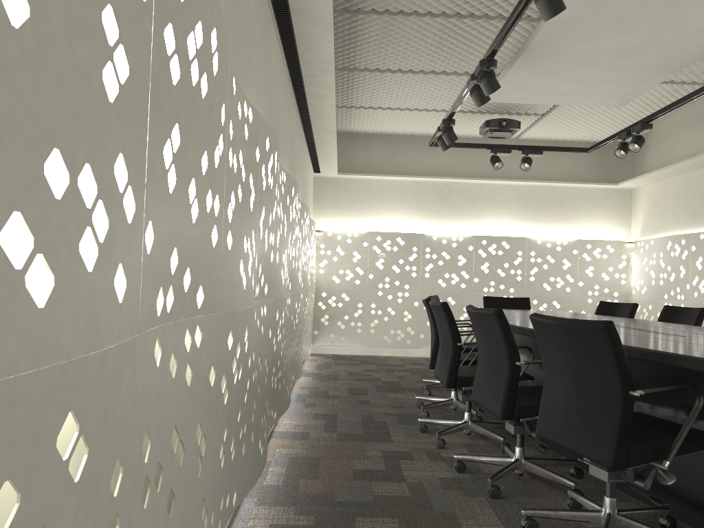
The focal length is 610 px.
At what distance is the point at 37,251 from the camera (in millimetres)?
558

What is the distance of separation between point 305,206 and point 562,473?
8.56 ft

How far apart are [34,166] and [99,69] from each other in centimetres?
22

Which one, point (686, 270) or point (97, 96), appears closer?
point (97, 96)

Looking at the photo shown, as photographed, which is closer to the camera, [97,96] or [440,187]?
[97,96]

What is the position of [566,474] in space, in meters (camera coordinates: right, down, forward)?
(0.98, 0.96, 2.78)

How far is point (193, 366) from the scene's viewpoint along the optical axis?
4.26 feet

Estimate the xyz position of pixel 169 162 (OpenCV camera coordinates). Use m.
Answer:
(-0.31, -0.17, 1.03)

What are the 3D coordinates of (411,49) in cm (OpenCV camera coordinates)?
(42, -151, 428)

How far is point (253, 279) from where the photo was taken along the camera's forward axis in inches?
78.8

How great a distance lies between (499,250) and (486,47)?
10.1 ft

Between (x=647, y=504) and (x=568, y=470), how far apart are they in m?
0.45

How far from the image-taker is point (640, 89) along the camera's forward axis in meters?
3.96

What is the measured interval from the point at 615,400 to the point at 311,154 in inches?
169

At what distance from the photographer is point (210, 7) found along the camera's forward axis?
47.0 inches

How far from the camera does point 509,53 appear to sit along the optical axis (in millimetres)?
4293

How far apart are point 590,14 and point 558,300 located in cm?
446

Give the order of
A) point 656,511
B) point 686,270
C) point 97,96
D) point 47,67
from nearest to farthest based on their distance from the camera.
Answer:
point 47,67, point 97,96, point 656,511, point 686,270

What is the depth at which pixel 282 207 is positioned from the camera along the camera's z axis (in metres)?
3.00

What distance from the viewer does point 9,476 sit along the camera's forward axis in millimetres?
521

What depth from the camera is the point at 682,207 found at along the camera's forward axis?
19.8 feet

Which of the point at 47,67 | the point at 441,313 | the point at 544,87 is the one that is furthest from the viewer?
the point at 544,87

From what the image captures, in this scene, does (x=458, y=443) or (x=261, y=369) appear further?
(x=458, y=443)
